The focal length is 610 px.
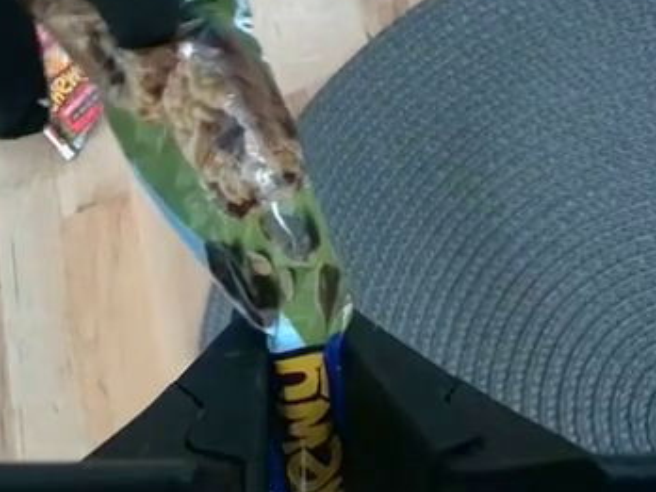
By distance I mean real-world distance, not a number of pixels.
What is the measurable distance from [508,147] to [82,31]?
0.19 m

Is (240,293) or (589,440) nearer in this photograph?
(240,293)

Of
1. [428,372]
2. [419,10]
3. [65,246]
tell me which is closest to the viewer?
[428,372]

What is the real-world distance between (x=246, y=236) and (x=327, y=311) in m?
0.02

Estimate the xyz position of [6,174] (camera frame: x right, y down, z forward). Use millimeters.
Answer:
(-178, -40, 321)

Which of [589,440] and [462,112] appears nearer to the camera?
[589,440]

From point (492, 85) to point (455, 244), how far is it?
0.06 metres

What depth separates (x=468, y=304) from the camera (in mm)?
234

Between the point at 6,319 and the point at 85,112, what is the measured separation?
0.12 metres

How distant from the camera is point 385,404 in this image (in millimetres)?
74

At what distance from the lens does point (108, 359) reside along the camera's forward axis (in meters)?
0.28

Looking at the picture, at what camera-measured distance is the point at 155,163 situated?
3.29 inches

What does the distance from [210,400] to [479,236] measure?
0.601 feet

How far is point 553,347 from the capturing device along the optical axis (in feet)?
0.73

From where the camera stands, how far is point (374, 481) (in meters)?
0.08

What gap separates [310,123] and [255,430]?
0.703 feet

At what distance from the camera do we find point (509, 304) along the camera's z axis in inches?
9.04

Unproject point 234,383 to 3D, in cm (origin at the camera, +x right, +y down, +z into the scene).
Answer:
(-1.1, 1.7, 7.4)

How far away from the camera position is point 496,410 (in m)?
0.07

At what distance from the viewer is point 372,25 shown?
0.27 meters

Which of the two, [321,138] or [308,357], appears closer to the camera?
[308,357]

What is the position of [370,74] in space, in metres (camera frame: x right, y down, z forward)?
(0.017, -0.073, 0.264)

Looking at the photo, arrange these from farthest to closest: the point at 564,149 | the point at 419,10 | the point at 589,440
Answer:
the point at 419,10 → the point at 564,149 → the point at 589,440
